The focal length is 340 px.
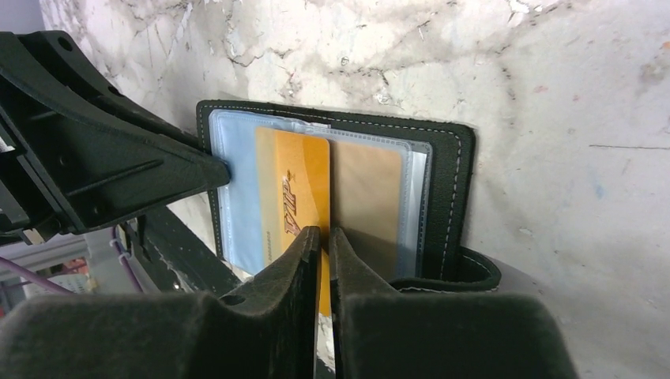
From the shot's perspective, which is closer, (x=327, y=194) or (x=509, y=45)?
(x=509, y=45)

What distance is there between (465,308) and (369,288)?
0.166ft

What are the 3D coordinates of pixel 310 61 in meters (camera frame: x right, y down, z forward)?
(-0.012, -0.056, 0.148)

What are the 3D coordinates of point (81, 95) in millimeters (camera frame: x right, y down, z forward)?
(-138, -52, 184)

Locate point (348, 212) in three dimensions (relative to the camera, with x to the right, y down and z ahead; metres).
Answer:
(0.005, 0.009, 0.145)

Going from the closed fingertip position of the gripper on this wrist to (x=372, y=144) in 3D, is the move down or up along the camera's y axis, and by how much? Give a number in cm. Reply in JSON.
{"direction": "up", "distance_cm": 3.6}

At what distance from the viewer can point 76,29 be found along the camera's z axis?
38.7cm

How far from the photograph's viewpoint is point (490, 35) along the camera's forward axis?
97 mm

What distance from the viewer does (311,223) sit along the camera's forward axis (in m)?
0.158

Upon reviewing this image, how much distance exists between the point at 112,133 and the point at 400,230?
14.9 cm

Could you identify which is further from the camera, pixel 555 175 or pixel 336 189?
pixel 336 189

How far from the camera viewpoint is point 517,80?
0.311ft

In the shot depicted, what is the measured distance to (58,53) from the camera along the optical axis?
0.584 ft

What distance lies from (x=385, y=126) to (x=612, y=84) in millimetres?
65

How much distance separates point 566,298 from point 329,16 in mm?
128

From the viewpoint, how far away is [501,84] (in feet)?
0.322

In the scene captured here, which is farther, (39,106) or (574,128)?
(39,106)

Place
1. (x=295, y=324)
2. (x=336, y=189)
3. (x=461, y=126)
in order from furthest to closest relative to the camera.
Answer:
(x=336, y=189), (x=461, y=126), (x=295, y=324)

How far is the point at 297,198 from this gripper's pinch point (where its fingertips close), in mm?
24

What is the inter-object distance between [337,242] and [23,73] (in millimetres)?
161

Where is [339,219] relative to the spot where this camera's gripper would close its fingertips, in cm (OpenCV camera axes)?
(0.6, -0.7, 0.1)

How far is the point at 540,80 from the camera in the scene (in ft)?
0.299

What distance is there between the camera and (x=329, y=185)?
14.6cm

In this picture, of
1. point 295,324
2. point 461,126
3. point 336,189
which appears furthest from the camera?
point 336,189

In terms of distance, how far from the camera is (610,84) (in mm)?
81

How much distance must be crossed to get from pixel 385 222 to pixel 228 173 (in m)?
0.105

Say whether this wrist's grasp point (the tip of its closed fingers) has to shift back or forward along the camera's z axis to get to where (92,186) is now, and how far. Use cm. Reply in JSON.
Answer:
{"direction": "forward", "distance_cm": 2.7}
